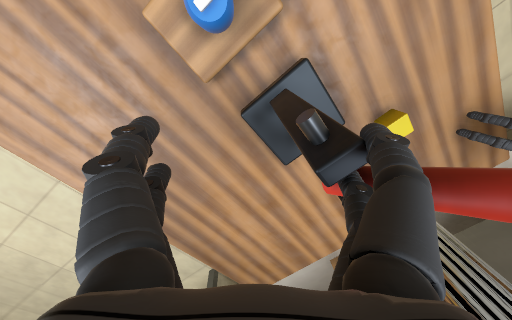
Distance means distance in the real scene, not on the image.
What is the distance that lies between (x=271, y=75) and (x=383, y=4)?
195mm

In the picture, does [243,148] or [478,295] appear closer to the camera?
[243,148]

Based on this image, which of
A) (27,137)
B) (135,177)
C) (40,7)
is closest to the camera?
(135,177)

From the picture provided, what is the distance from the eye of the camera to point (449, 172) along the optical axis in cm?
10.9

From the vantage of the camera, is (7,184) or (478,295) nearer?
(478,295)

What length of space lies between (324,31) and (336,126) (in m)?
0.244

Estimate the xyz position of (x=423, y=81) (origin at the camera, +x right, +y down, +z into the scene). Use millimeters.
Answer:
(309, -145, 347)

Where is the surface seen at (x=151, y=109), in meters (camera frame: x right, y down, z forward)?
(-0.186, -0.090, 0.334)

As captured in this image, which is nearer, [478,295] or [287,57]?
[287,57]

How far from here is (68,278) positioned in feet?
5.788

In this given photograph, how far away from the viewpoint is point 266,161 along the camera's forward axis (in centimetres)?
40.3

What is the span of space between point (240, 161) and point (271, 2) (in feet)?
0.872

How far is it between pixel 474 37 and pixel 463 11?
0.053 meters

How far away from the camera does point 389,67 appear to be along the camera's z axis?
1.086ft

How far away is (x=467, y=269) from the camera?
497 mm

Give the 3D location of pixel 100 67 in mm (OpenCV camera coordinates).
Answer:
(-247, -147, 298)

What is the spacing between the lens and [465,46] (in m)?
0.324

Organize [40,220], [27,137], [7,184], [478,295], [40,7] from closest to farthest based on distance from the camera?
[40,7] → [27,137] → [478,295] → [7,184] → [40,220]

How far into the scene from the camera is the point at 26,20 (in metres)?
0.265

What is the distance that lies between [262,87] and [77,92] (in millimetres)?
309

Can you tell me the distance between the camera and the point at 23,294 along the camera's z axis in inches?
71.93

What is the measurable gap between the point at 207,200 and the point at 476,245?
1.900 meters

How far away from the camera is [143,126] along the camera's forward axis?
10.5 centimetres
